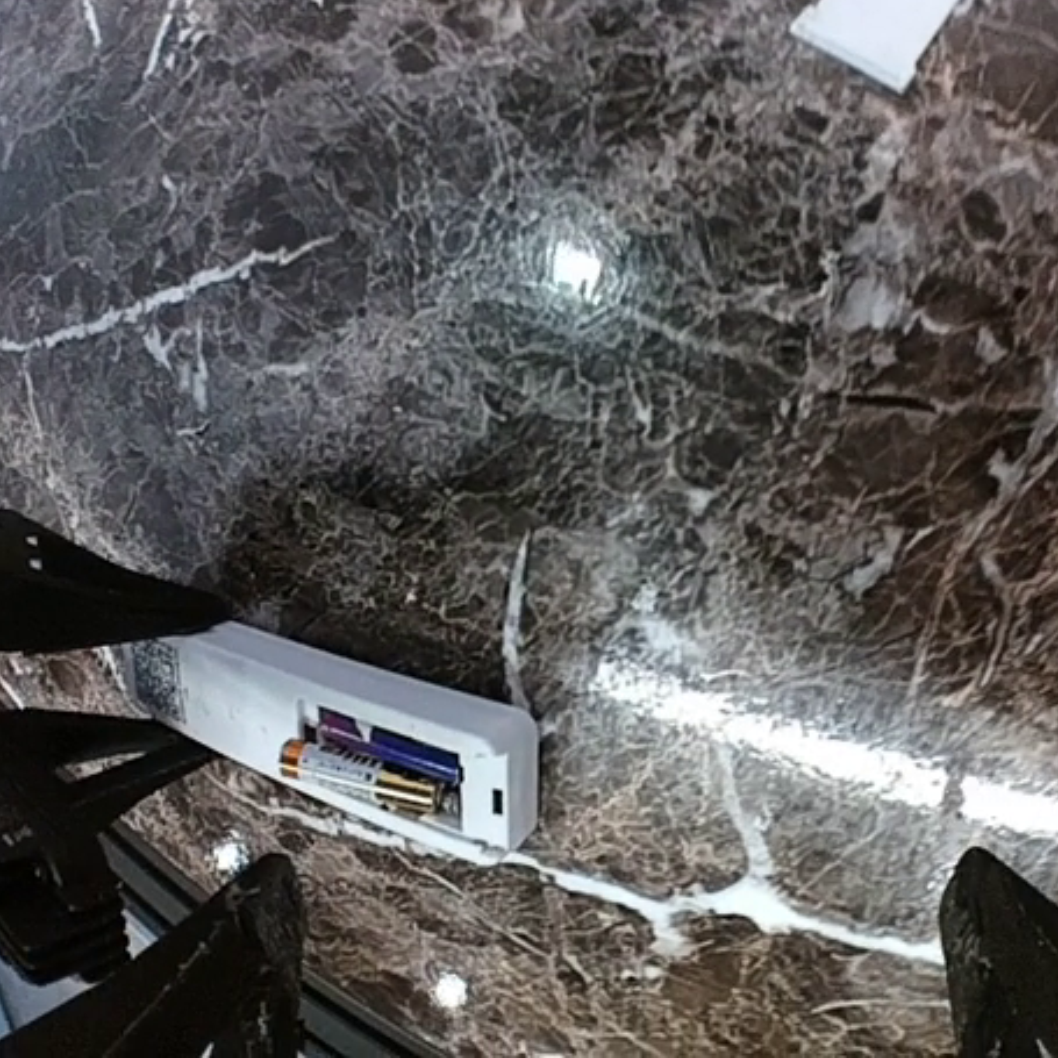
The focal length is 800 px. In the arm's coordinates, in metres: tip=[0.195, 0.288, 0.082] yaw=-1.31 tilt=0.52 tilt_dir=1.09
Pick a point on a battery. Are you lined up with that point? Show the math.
Battery: pixel (324, 766)
Going straight down, the gripper lands at: (762, 716)
Offset right in the picture ≈ -0.101 m
Offset up in the picture ≈ -0.021 m
Picture right, in the arm's axes = (cos(yaw), sin(yaw)) = (cos(-1.31), sin(-1.31)) = (0.258, -0.966)
Picture up, in the arm's axes = (-sin(yaw), cos(yaw)) = (0.966, 0.258)
Move = offset right × picture right + offset up × picture up = -0.101 × (0.258, -0.966) + (-0.021) × (0.966, 0.258) = (-0.046, 0.092) m
New position = tip + move = (0.195, 0.288) + (-0.046, 0.092) = (0.149, 0.380) m
Distance to move = √((-0.046)² + 0.092²) = 0.103 m
Lined up (within 0.02 m)? 0.103 ≥ 0.02, so no
